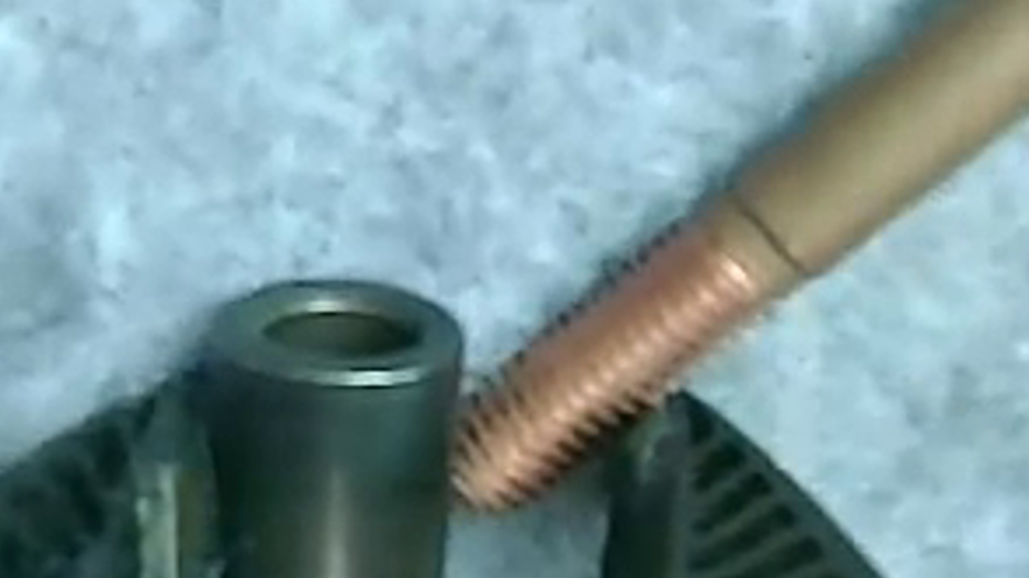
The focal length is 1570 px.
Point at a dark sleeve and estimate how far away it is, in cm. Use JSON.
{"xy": [327, 558], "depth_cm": 10.7}
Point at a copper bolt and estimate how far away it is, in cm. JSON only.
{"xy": [960, 82], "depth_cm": 10.9}
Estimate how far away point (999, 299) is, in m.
0.12
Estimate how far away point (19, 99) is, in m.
0.11
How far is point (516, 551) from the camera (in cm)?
12.5
